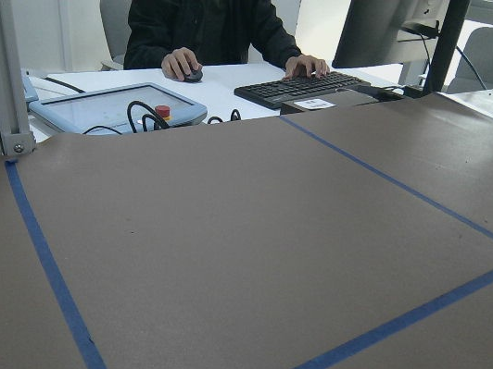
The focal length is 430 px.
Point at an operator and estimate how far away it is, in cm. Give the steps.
Location: (212, 38)
Edge pixels: (128, 40), (295, 40)
Apparent size = 295 - 128 = 167 px
Real size: about 49.6 cm
Distance from the camera = focal length * real size / apparent size = 430 * 49.6 / 167 = 127.7 cm
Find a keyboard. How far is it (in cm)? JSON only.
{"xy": [313, 88], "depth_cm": 107.6}
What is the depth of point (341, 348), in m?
0.290
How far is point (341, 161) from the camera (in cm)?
55.1
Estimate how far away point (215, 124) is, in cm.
62.0
